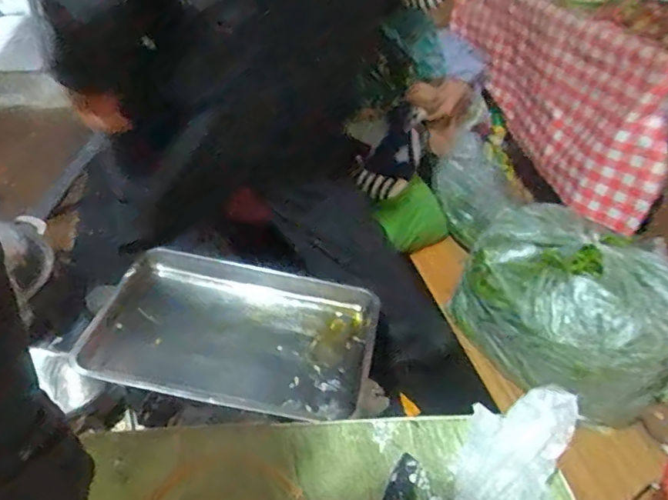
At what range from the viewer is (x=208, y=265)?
3.807 feet

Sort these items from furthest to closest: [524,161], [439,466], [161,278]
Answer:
1. [524,161]
2. [161,278]
3. [439,466]

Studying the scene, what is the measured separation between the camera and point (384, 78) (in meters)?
1.553

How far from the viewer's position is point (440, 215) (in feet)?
5.729

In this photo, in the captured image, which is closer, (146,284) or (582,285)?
(146,284)

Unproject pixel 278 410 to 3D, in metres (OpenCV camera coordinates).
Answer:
(-0.096, 0.275, 0.929)

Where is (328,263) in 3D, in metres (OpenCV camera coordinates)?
(-0.013, 0.031, 1.265)

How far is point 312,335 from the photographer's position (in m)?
1.075

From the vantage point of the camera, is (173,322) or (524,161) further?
(524,161)

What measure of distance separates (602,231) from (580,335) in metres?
0.385

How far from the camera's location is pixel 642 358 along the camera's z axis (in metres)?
1.279

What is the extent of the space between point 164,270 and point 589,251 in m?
1.002

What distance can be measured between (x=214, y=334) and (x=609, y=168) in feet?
3.653

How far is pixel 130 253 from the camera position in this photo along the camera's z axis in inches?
48.33

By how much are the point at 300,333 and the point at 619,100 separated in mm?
1078

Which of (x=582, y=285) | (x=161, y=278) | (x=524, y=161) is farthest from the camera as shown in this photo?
(x=524, y=161)

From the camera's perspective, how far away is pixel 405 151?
5.103 ft

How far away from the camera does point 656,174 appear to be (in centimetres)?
143.4

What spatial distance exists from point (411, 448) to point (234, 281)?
60.8cm

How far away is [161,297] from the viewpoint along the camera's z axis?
110.1 cm

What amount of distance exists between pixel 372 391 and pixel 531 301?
43.9 cm

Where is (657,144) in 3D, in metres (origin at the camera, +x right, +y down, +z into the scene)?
(0.804, -0.263, 1.375)

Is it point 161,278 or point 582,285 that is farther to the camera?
point 582,285
